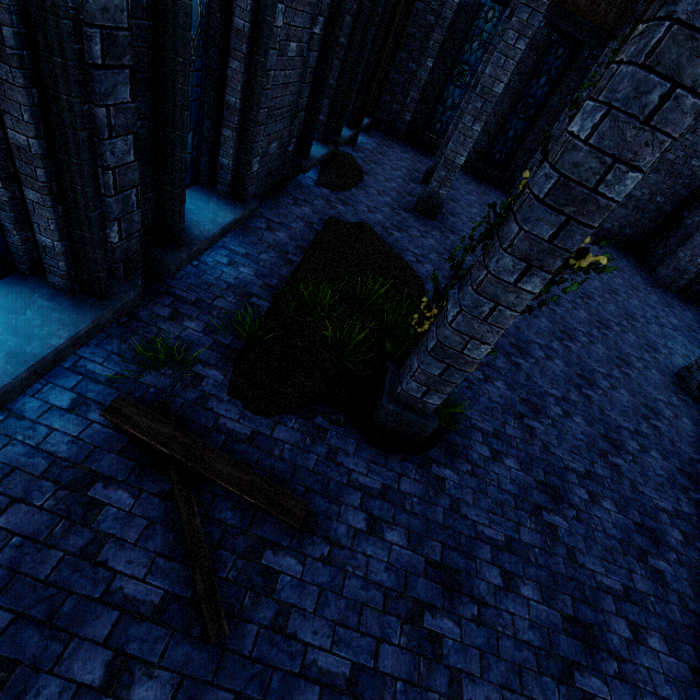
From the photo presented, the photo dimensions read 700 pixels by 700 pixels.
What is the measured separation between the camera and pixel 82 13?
92.0 inches

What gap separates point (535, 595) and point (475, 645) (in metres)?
0.93

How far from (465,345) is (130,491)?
317cm

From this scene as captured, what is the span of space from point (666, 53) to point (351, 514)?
3.94 meters

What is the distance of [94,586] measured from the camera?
8.05 feet

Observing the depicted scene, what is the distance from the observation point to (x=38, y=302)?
3.07 m

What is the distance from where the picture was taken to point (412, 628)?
296 cm

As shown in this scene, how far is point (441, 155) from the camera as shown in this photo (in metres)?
11.8

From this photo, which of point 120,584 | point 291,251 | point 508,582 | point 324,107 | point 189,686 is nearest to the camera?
point 189,686

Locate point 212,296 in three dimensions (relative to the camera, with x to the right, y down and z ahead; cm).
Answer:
(-190, -73, 483)

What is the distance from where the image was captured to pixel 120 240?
140 inches

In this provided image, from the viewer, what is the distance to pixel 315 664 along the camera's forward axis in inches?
102

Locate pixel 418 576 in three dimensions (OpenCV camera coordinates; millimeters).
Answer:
(636, 2112, 3258)

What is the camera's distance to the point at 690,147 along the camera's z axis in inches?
548

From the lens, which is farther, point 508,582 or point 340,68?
point 340,68

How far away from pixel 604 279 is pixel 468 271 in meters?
11.9

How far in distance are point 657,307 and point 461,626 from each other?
13.8 metres

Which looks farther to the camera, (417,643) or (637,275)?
(637,275)

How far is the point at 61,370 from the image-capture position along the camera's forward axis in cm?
341

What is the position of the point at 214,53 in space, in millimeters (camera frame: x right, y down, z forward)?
(-1667, -3666, 4320)

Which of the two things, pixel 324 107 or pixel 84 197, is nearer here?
pixel 84 197

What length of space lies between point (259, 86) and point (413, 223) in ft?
18.7

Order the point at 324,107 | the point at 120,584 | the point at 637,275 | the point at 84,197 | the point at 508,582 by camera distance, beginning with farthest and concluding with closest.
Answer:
the point at 637,275 > the point at 324,107 > the point at 508,582 > the point at 84,197 > the point at 120,584
